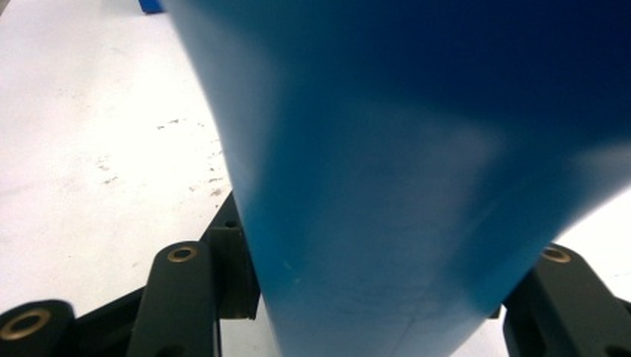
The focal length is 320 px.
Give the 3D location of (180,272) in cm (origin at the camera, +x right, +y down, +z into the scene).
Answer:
(-2.8, 2.0, 6.6)

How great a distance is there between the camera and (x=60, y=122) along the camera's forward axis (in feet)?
0.760

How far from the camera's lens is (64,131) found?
226mm

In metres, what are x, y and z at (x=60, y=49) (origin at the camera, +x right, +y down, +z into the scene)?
(-0.233, -0.117, 0.293)

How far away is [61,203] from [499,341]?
0.796ft

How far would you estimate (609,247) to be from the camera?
7.03 inches

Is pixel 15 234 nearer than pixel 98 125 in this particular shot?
Yes

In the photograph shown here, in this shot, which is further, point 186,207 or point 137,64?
point 137,64

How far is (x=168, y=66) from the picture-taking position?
0.280 metres

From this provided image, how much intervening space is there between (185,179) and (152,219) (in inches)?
1.25

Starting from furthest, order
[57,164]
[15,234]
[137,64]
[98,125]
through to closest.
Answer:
[137,64], [98,125], [57,164], [15,234]

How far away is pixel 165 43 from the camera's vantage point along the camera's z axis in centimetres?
30.3

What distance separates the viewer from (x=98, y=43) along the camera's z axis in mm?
300

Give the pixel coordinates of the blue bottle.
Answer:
[417,171]

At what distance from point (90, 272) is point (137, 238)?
0.086 feet

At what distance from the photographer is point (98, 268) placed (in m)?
0.164

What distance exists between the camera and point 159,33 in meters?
0.315

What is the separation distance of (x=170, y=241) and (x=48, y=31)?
0.290 m
